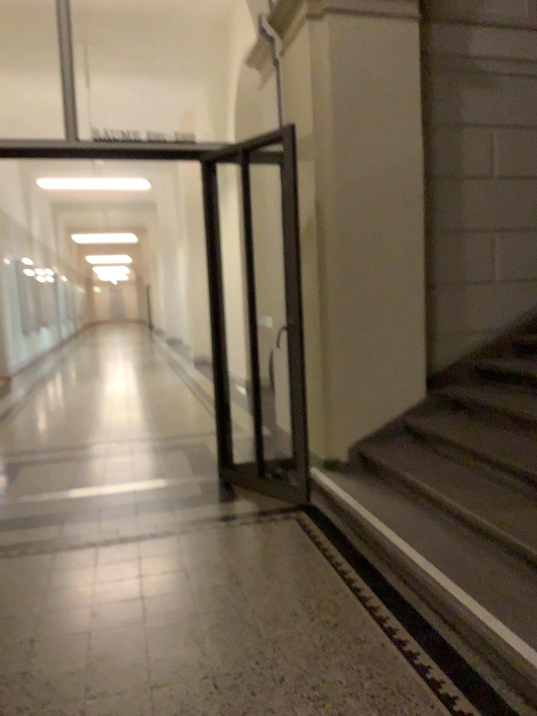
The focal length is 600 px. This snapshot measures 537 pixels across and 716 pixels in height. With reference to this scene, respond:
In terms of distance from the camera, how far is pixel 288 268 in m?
3.79

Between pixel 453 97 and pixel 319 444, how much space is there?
2448mm

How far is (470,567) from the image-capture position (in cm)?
229

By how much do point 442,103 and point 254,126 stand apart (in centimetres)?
144

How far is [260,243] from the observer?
477cm

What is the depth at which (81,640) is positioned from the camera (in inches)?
85.2

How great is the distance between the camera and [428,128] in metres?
3.95

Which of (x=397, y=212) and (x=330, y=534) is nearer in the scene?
(x=330, y=534)

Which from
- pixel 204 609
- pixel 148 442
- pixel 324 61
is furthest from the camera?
pixel 148 442

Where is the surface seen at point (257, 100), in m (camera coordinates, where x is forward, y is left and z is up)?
(4.50, 0.09, 1.90)

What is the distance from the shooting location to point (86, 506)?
11.7ft

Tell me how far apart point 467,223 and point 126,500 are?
2849mm

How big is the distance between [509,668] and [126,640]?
4.20 ft

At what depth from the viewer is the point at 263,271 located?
187 inches

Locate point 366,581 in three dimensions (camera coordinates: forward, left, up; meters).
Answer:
(2.50, -0.40, -0.94)

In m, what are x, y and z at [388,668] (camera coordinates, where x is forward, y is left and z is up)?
(1.94, -0.38, -1.00)

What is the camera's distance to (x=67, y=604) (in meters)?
2.43

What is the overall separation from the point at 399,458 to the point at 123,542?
151 cm

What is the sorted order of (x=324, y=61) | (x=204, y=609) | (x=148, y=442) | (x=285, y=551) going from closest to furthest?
(x=204, y=609) → (x=285, y=551) → (x=324, y=61) → (x=148, y=442)

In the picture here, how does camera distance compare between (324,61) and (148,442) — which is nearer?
(324,61)

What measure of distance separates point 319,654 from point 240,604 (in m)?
0.45

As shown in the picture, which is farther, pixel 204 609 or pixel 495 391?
pixel 495 391

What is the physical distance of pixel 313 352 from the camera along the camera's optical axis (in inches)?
151
